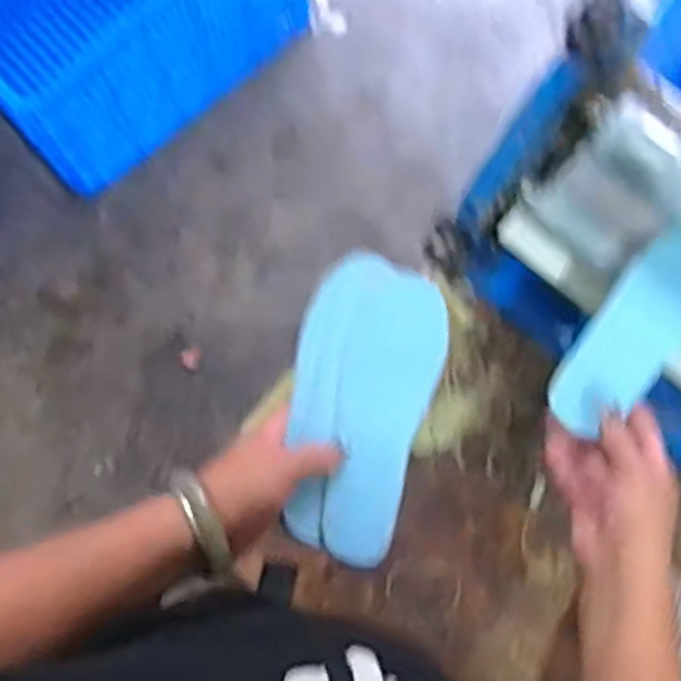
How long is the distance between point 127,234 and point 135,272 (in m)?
0.08

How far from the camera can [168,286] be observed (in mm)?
1557

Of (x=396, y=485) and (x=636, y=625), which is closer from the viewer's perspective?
(x=636, y=625)

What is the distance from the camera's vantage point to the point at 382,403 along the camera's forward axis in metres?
0.62

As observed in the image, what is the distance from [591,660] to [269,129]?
133.9 centimetres

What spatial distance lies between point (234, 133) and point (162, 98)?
0.491ft

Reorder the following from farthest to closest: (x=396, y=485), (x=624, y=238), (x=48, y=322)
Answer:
(x=48, y=322) → (x=624, y=238) → (x=396, y=485)

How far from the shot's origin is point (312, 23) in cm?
173.3

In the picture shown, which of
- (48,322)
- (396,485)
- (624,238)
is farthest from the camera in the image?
(48,322)

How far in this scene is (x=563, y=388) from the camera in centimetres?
64.5

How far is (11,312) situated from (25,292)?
0.143 feet

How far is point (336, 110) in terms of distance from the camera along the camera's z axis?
5.526 ft

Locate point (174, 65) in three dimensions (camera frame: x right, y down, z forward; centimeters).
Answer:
(-29.2, -47.9, 157.5)

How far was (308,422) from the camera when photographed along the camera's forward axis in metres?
0.59

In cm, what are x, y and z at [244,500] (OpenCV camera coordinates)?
(-6.0, 10.2, 53.1)

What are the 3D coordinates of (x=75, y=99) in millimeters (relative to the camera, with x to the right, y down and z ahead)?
(-457, -410, 1539)

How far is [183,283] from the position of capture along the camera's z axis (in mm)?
1566

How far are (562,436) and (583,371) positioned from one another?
2.11 inches

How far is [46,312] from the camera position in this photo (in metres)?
1.55

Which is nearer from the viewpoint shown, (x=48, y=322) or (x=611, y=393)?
(x=611, y=393)

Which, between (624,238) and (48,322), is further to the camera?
(48,322)

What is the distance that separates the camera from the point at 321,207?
1.63 m

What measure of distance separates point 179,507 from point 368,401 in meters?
0.17
